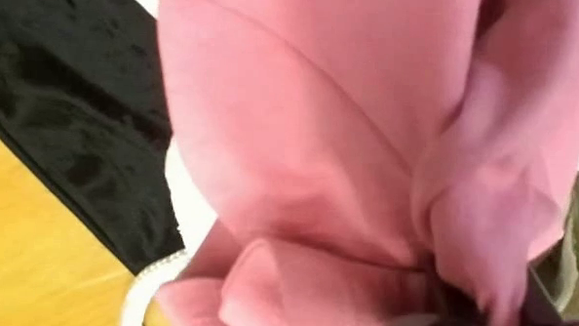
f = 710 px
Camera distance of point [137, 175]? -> 40.2 cm.
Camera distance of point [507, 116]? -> 15.1 cm.
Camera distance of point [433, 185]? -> 14.7 cm.
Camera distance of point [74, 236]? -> 43.1 cm.
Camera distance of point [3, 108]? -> 39.0 cm.
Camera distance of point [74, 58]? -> 37.2 cm.
